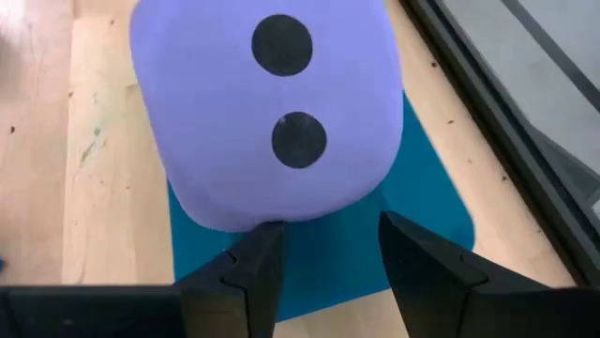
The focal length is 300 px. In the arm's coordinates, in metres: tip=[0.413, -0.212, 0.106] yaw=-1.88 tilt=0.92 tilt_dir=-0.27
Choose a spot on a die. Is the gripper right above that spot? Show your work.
Die: pixel (263, 113)
Where the gripper would land: (330, 222)
Error right in the image: about -0.019 m
Error up in the image: about 0.016 m
Image right, in the arm's axes = (cos(yaw), sin(yaw)) = (cos(-1.88), sin(-1.88)) = (-0.304, -0.953)
Image up, in the arm's axes = (-sin(yaw), cos(yaw)) = (0.953, -0.304)
Move = error right * image right + error up * image up = -0.019 * (-0.304, -0.953) + 0.016 * (0.953, -0.304) = (0.021, 0.013) m
Goal = tip + move = (0.413, -0.212) + (0.021, 0.013) = (0.434, -0.199) m
Length of the move = sqrt(0.021^2 + 0.013^2) = 0.025 m
Lined up (within 0.02 m)? 0.025 >= 0.02, so no
